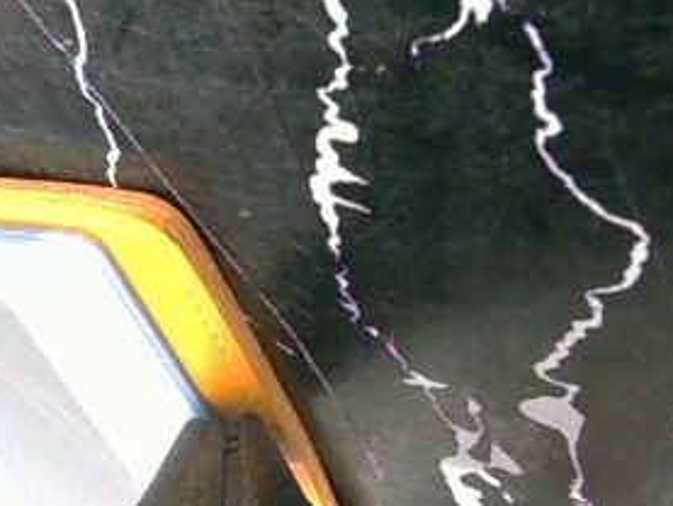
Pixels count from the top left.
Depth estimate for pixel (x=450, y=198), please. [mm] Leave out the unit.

95

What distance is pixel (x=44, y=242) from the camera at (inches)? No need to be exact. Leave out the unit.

5

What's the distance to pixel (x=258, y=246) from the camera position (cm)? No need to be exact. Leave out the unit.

11

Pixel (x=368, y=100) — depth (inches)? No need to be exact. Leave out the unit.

4

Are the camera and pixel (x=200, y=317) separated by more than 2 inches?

yes

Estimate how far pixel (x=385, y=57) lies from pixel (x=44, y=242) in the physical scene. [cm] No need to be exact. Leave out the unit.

5

